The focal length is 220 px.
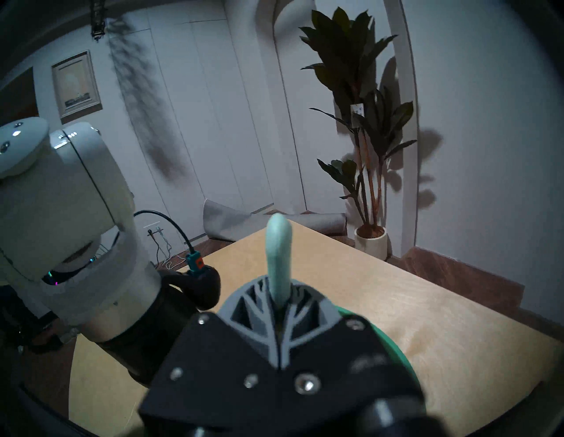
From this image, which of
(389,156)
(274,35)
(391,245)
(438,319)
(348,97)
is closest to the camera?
(438,319)

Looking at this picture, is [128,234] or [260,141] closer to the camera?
[128,234]

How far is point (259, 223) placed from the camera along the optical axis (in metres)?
2.201

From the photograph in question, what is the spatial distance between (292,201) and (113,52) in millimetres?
2328

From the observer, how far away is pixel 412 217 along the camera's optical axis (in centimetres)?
140.2

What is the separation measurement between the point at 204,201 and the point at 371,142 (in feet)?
5.961

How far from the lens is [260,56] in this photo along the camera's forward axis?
6.048 ft

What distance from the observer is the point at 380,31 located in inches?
37.07

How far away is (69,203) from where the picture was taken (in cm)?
9.9

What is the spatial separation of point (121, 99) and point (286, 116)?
157.5 centimetres

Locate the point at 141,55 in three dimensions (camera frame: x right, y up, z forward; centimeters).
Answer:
(-127.9, 152.0, 165.2)

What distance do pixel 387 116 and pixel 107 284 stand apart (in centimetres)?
135.2

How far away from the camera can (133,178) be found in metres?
1.922

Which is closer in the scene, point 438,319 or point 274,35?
point 438,319

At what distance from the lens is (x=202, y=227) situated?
2438mm

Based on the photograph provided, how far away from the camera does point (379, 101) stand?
1.085 metres

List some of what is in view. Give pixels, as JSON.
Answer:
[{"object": "spoon handle", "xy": [278, 250]}]

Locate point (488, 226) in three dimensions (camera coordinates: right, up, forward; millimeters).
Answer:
(1207, -44, 1043)
